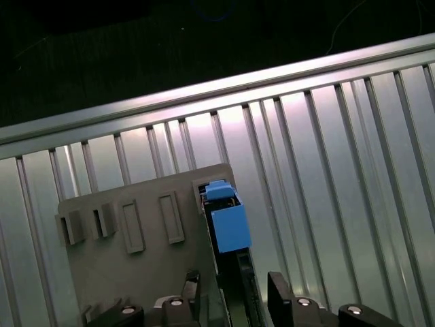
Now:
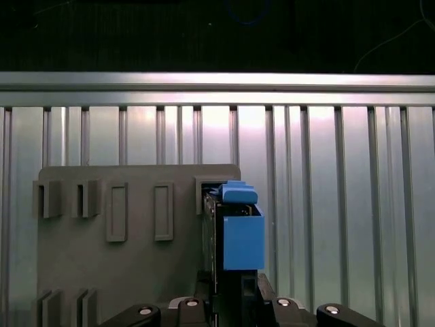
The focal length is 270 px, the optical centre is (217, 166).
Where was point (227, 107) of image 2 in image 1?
[208, 113]
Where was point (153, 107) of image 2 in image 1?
[143, 128]
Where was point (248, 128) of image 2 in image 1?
[230, 128]
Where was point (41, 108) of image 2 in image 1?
[46, 151]
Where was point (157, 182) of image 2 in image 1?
[160, 193]
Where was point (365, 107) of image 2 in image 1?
[332, 86]
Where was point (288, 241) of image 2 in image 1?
[287, 220]
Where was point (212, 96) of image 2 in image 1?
[192, 106]
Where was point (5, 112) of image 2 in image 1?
[17, 160]
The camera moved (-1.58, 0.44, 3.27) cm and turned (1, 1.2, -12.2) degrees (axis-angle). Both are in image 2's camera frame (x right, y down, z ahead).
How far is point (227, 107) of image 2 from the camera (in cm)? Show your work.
Match in image 1: (208, 113)
Lens distortion: small
With the camera's turn undone = (208, 113) rotated by (-1, -1.2, 12.2) degrees = (213, 117)
Disparity in x = 213 - 227 = -14 px
Pixels from centre = 213 - 217 = -4 px
Depth = (focal length * move right - pixels from centre * move ahead) / disparity = (270 * (-1.58) - (-4) * 3.27) / (-14) = (-426.6 - (-13.08)) / (-14) = -413.52 / (-14) = 29.5 cm
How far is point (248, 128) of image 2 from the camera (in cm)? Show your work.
Match in image 1: (230, 128)
Lens distortion: small
With the camera's turn undone = (230, 128) rotated by (-1, -1.2, 12.2) degrees = (232, 136)
Disparity in x = 232 - 248 = -16 px
Pixels from centre = 232 - 217 = 15 px
Depth = (focal length * move right - pixels from centre * move ahead) / disparity = (270 * (-1.58) - 15 * 3.27) / (-16) = (-426.6 - 49.05) / (-16) = -475.65 / (-16) = 29.7 cm
